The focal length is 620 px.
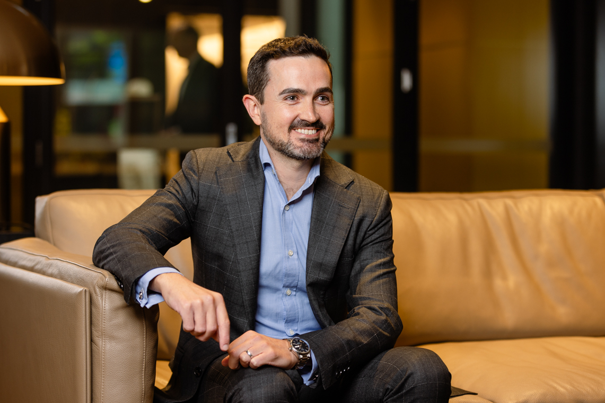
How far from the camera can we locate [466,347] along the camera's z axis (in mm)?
1984

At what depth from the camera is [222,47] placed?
4.02 metres

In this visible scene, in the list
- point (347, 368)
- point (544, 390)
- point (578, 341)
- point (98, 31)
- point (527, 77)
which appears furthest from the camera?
point (527, 77)

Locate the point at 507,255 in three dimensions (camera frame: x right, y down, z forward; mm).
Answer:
(716, 189, 2160)

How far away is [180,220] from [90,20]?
283 cm

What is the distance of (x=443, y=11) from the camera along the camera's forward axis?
448 cm

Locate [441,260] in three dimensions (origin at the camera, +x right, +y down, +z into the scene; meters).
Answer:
(0.47, 0.20, 2.08)

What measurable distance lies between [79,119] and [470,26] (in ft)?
9.39

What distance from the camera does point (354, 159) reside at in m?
4.41

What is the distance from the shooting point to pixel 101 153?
3974mm

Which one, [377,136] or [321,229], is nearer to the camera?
[321,229]

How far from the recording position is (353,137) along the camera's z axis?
4.39m

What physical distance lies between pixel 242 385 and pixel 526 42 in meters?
4.16

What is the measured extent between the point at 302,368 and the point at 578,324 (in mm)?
1236

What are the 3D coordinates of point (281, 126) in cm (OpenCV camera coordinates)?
(-5, -19, 155)

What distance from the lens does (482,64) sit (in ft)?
15.3

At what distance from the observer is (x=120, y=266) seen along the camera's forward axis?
50.7 inches

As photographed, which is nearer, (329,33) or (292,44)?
(292,44)

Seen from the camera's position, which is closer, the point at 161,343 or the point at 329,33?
the point at 161,343

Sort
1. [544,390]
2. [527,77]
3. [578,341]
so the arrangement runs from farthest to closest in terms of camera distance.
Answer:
[527,77]
[578,341]
[544,390]

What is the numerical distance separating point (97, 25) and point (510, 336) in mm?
3112

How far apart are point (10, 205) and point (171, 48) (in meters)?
2.09

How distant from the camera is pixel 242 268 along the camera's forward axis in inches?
58.4
